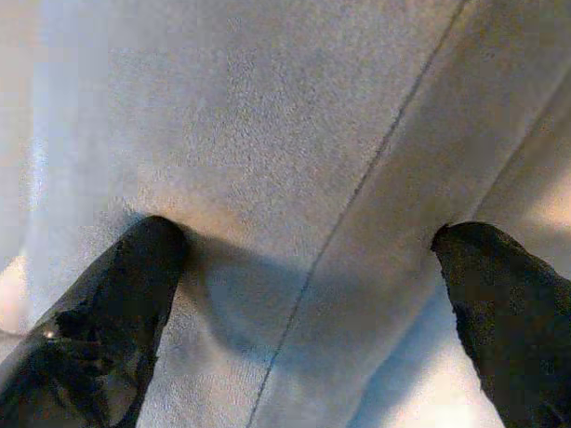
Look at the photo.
**Pick the farther one: the spot at x=202, y=406 or the spot at x=505, y=65. Tell me briefly.**
The spot at x=202, y=406, by depth.

**Pick the farther one: the spot at x=58, y=247 or the spot at x=114, y=247. Tell me briefly.**
The spot at x=58, y=247, by depth.

**Pick the farther one: the spot at x=328, y=80 or the spot at x=247, y=365. Tell me briefly.**
The spot at x=247, y=365, by depth.

